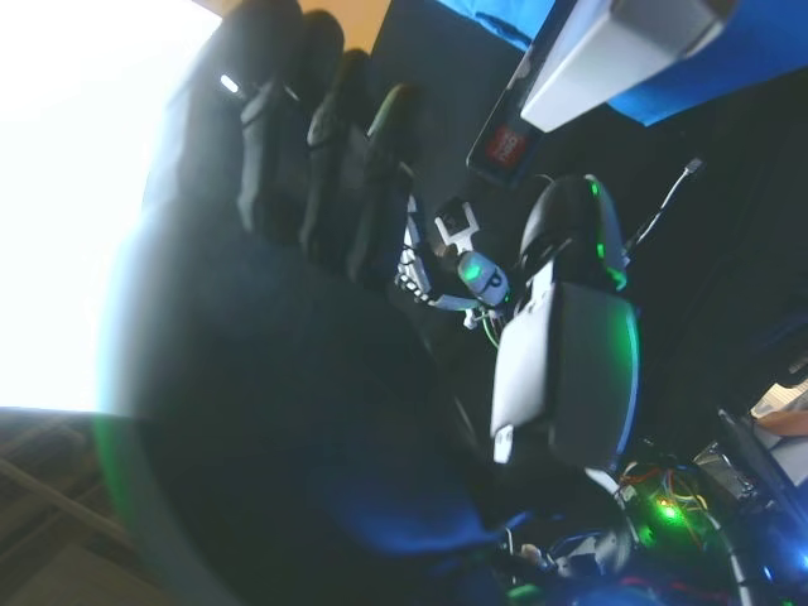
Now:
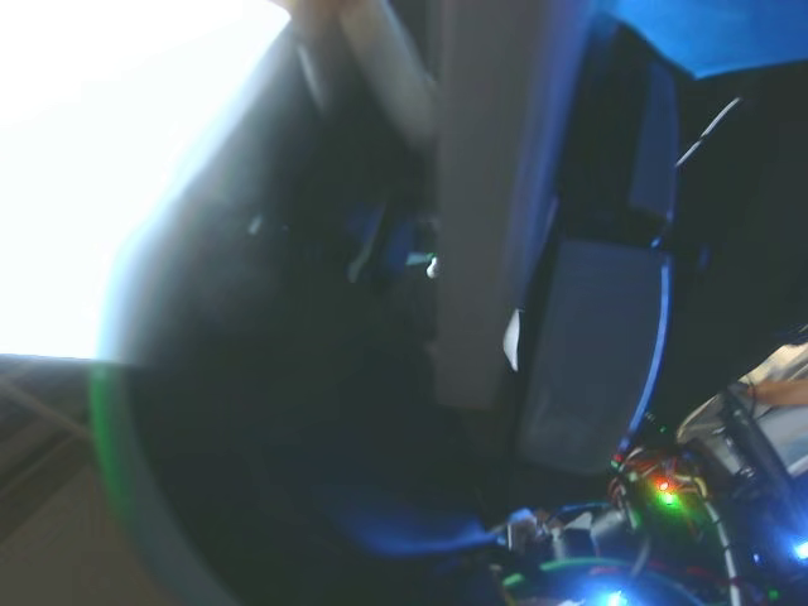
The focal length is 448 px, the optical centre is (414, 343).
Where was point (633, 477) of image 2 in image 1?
[631, 493]
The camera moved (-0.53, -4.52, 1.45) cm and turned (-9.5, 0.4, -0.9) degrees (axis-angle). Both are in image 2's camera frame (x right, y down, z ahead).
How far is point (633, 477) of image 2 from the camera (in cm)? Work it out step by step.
In image 1: (631, 493)
Lens distortion: too large to triangulate
Depth ~ 36.6 cm
